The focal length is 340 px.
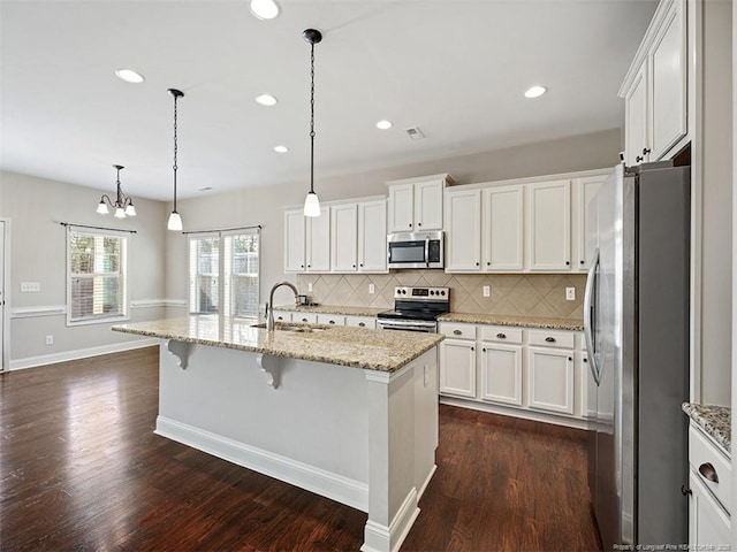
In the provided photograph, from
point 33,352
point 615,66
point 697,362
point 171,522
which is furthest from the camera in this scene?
point 33,352

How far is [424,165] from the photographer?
14.1 feet

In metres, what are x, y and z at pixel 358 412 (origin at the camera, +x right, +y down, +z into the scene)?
(-0.06, 0.79, 1.96)

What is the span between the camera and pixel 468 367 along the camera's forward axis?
340 centimetres

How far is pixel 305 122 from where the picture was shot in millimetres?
3205

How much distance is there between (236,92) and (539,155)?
3.08 m

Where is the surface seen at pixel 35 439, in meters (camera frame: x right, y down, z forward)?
(-2.72, 1.34, 2.75)

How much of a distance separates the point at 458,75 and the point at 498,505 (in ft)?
9.35

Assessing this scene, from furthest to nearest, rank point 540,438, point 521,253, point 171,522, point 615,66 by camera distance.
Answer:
1. point 521,253
2. point 540,438
3. point 615,66
4. point 171,522

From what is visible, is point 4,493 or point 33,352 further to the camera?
point 33,352

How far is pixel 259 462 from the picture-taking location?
2.33m

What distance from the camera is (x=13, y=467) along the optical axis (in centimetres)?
235

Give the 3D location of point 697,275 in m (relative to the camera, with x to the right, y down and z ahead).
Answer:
(1.20, 0.00, 1.23)

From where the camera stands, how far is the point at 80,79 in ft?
8.09

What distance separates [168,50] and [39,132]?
2.39 metres

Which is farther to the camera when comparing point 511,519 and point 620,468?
point 511,519

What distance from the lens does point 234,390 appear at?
2.45m

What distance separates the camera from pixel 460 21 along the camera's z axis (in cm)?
190

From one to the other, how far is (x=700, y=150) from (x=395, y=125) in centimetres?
246

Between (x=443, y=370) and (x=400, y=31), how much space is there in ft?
9.63

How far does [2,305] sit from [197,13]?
5.27 meters

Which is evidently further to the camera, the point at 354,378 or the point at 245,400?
the point at 245,400

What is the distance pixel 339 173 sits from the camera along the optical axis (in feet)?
15.9
